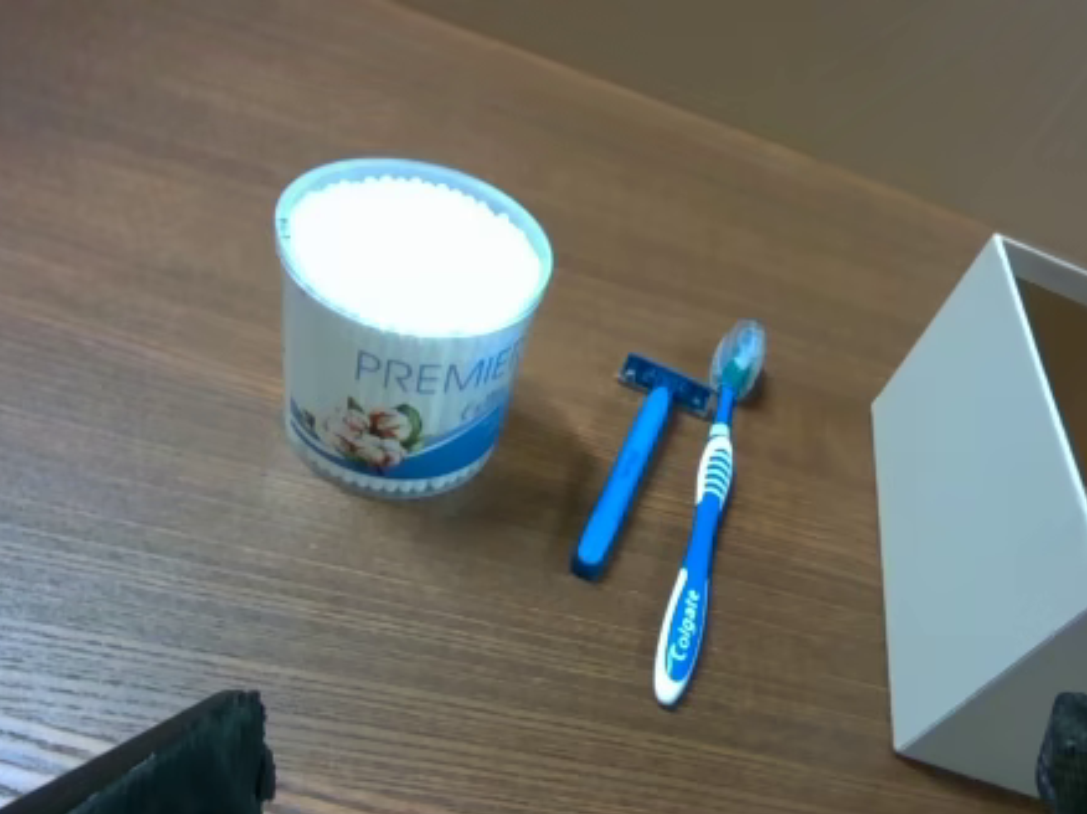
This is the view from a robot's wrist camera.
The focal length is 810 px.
If I'm looking through this camera, how far away is the blue toothbrush near (x=743, y=348) in metres? 0.362m.
What would the container near (x=395, y=395) measure tip to tip in metres? 0.108m.
What's the grasp width for the container near (x=395, y=395) in metres? 0.069m.
